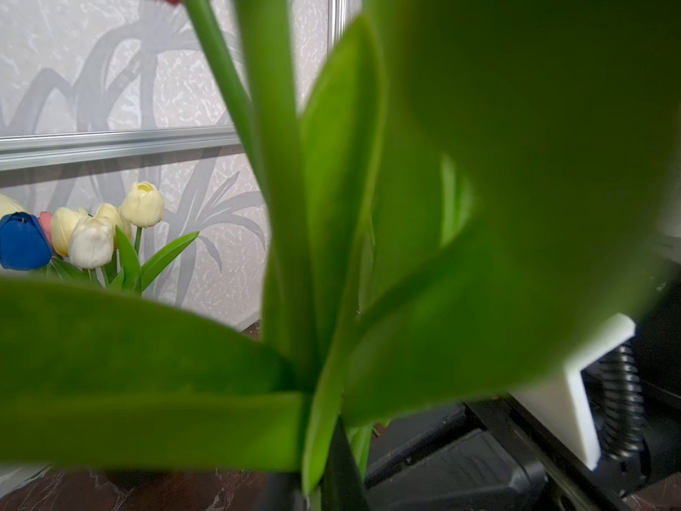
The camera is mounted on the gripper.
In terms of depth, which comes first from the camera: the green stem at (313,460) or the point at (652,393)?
the green stem at (313,460)
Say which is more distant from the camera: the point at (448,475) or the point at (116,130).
the point at (116,130)
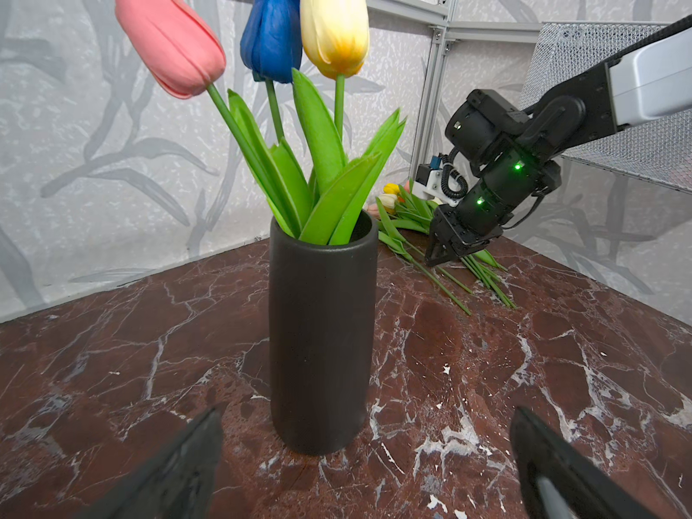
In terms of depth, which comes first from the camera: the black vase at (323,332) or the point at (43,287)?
the black vase at (323,332)
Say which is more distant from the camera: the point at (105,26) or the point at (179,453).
the point at (105,26)
